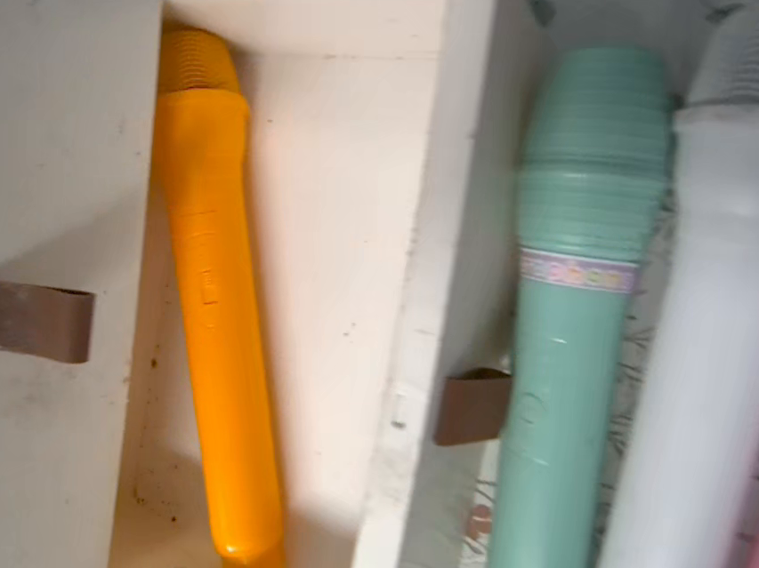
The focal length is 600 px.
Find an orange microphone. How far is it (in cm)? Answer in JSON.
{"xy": [216, 303], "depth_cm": 26.1}
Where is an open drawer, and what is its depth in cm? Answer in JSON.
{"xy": [419, 268], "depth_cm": 18.0}
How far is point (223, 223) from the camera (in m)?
0.262
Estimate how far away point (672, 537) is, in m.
0.181
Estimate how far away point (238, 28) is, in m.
0.259
